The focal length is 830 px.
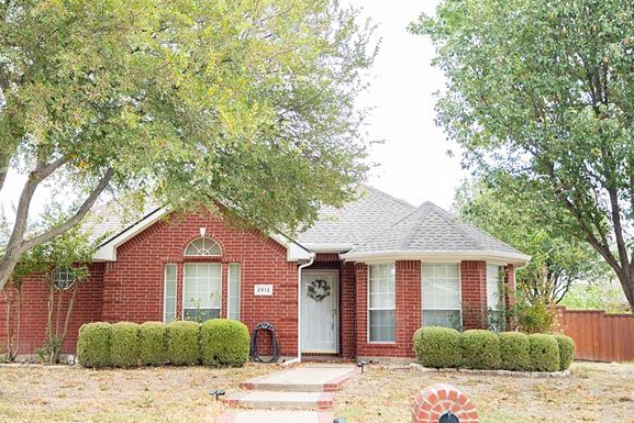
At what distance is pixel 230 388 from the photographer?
14.4 m

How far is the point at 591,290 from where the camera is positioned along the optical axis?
53645 mm

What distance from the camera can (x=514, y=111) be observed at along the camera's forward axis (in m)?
13.3

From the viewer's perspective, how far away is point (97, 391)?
1440 cm

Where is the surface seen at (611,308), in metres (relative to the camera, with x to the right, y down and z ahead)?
(11.23, 3.67, 32.41)

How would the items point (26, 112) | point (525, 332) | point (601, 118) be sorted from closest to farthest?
point (26, 112) < point (601, 118) < point (525, 332)

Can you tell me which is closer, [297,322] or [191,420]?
[191,420]

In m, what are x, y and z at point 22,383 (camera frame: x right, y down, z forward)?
(-5.41, 3.17, 15.12)

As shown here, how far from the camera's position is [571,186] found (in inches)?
534

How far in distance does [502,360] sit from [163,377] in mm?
7093

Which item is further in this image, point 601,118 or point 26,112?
point 601,118

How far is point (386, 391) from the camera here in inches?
558

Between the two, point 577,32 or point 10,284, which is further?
point 10,284

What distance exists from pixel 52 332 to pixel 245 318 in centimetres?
468

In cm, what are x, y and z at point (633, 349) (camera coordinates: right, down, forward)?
(1020, 445, 2750)

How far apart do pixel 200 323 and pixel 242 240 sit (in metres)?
2.67

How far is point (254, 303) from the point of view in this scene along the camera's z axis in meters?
19.8

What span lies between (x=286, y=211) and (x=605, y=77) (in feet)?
20.3

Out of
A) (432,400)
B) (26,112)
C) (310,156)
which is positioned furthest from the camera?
(310,156)

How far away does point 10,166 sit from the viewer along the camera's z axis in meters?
14.4

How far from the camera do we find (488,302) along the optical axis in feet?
64.4

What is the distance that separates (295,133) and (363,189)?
9.50 ft

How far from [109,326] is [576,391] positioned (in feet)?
31.5
